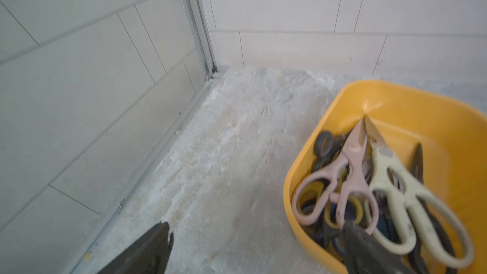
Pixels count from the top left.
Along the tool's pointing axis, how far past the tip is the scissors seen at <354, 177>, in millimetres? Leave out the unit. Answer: 85
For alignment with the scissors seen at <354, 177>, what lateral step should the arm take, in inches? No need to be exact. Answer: right 4
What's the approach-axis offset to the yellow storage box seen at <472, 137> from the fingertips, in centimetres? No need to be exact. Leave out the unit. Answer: 13
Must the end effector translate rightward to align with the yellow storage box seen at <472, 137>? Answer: yep
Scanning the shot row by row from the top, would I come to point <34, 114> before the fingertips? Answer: yep
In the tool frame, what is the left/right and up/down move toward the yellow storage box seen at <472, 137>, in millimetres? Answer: right 254 and down 23
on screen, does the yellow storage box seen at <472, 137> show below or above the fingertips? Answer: above
